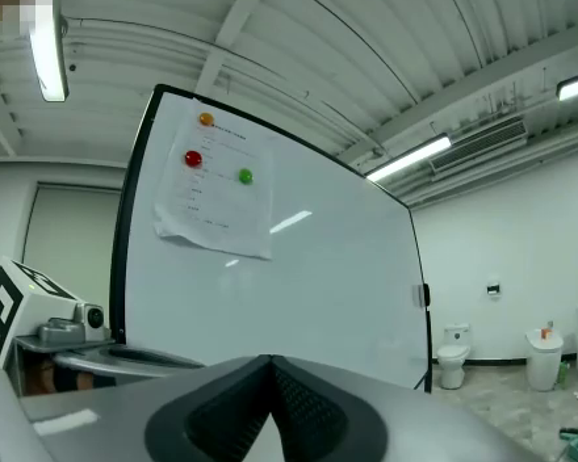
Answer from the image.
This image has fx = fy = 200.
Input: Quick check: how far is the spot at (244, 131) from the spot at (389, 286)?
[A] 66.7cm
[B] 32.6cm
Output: [A]
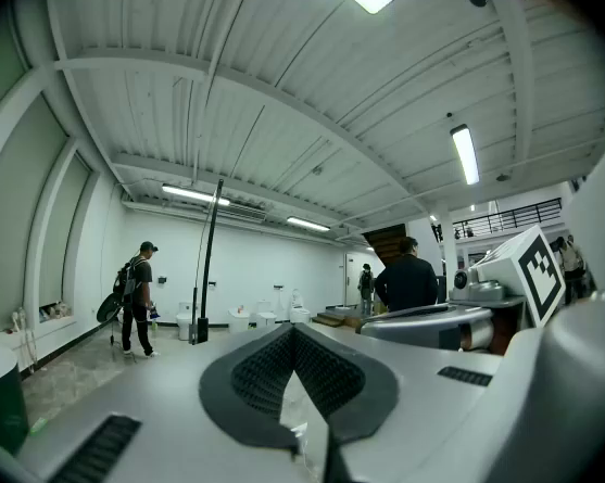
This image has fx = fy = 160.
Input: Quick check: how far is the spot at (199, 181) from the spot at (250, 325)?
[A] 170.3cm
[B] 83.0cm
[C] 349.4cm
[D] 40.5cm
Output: [C]
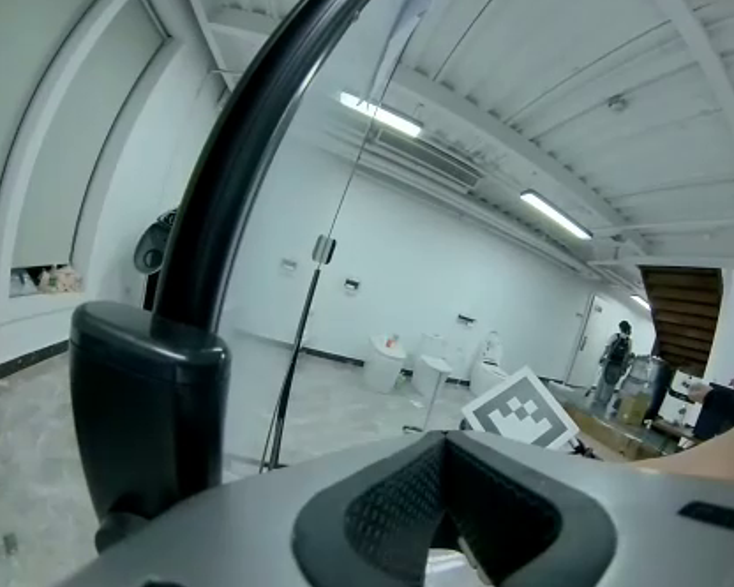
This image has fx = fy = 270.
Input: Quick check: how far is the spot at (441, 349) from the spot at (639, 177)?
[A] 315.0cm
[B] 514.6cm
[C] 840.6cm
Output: [A]
